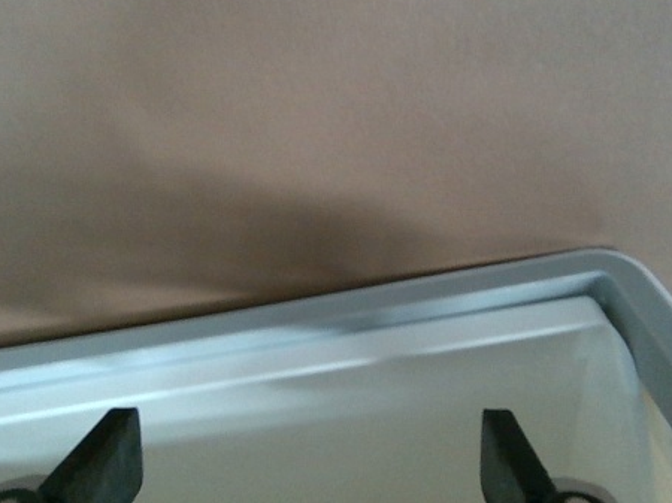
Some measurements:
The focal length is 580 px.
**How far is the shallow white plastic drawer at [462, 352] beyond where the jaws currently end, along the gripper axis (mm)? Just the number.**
19

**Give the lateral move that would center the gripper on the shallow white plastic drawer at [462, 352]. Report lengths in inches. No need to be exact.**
right: 2

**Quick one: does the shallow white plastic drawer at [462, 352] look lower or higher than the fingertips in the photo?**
higher

